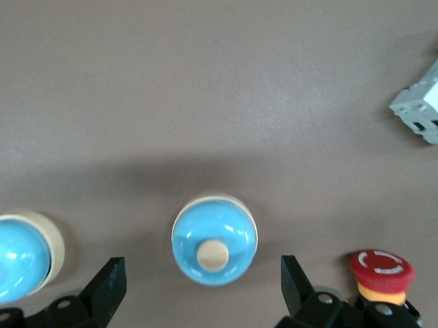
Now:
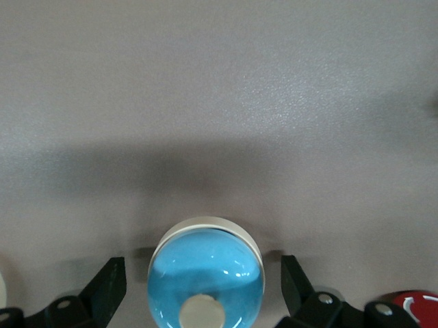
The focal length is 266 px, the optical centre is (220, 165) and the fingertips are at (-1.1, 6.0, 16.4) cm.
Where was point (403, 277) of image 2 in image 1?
[360, 240]
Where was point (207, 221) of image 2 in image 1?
[215, 195]
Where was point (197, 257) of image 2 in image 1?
[209, 219]
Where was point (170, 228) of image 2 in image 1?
[186, 204]
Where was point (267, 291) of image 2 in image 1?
[260, 254]
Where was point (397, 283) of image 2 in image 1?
[356, 245]
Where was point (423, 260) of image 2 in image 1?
[376, 227]
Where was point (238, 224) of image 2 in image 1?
[239, 200]
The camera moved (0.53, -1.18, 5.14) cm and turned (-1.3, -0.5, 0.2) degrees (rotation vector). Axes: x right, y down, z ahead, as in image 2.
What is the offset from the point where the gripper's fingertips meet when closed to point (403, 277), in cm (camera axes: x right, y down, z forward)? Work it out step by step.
Match in image 1: (360, 240)
Lens distortion: small
With the camera's turn undone = (360, 240) rotated by (1.3, 0.5, -0.2) degrees = (362, 233)
Parallax in y = 233 - 277 = -44 px
Pixels from centre = 233 - 165 = 68 px
Depth = (focal length * move down - pixels from centre * move ahead) / parallax = (266 * (-1.18) - 68 * 5.14) / (-44) = (-313.88 - 349.52) / (-44) = -663.4 / (-44) = 15.1 cm
Right of the camera ~ 10.5 cm
Down from the camera ~ 6.5 cm
Offset = (right, down, depth) - fingertips = (10.5, 6.5, 15.1) - (-1.1, 6.0, 16.4) = (11.6, 0.5, -1.3) cm
Would closing now pinch that exact spot? no
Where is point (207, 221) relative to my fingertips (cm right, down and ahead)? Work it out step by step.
Match in image 1: (215, 195)
Lens distortion: small
With the camera's turn undone = (215, 195) rotated by (1.3, 0.5, -0.2) degrees = (217, 189)
Parallax in y = 189 - 221 = -32 px
Pixels from centre = 189 - 165 = 24 px
Depth = (focal length * move down - pixels from centre * move ahead) / parallax = (266 * (-1.18) - 24 * 5.14) / (-32) = (-313.88 - 123.36) / (-32) = -437.24 / (-32) = 13.7 cm
Right of the camera = (x - centre x) * depth / focal length = (207 - 220) * 13.7 / 266 = -0.7 cm
Down from the camera = (y - centre y) * depth / focal length = (221 - 165) * 13.7 / 266 = 2.9 cm
Offset = (right, down, depth) - fingertips = (-0.7, 2.9, 13.7) - (-1.1, 6.0, 16.4) = (0.4, -3.1, -2.7) cm
Would closing now pinch that exact spot? no
